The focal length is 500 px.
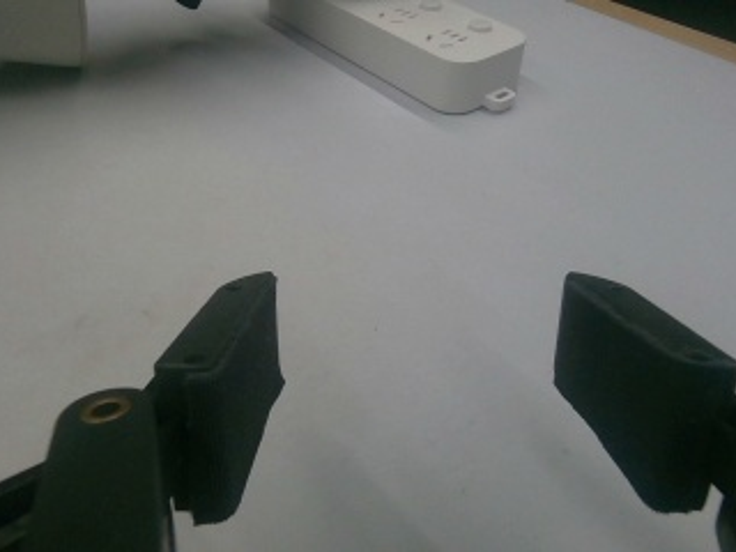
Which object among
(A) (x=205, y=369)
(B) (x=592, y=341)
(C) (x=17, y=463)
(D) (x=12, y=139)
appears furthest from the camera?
(D) (x=12, y=139)

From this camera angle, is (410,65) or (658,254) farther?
(410,65)

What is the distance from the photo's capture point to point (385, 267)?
0.20 m

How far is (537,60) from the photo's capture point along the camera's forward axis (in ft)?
1.13

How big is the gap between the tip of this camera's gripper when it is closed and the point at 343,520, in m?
0.07

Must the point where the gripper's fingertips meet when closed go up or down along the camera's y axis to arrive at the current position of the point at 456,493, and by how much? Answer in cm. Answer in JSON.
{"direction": "down", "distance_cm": 5.6}

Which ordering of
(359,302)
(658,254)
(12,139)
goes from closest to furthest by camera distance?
(359,302)
(658,254)
(12,139)

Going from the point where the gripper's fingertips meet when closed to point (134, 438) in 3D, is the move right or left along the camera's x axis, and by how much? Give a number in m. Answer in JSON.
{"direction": "left", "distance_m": 0.035}

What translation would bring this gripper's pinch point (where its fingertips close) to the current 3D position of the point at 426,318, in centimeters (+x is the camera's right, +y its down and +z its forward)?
(1.4, 0.9, 7.5)

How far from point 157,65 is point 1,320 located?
0.20 m

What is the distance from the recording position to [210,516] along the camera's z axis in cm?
7.1

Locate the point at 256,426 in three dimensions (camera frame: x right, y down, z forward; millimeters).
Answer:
(-19, 25, 83)

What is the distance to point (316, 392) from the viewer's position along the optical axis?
0.16 meters

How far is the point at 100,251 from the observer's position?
0.20 metres

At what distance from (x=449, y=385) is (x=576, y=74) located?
0.26 meters

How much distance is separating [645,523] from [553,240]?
11.7cm

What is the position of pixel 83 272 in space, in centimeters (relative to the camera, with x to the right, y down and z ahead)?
(-11.1, -0.1, 19.3)

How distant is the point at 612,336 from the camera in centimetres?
8.4

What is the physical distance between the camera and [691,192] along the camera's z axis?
0.25 metres

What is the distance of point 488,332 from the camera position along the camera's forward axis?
18.4 centimetres

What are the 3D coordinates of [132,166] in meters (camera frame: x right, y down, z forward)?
(-0.114, -0.053, 0.241)

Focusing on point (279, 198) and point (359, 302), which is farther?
point (279, 198)

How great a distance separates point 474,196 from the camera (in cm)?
23.9

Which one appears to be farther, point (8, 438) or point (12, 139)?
point (12, 139)

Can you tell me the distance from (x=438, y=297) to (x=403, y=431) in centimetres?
5.8

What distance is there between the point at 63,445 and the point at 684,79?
40.1 centimetres

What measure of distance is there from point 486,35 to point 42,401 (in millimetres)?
282
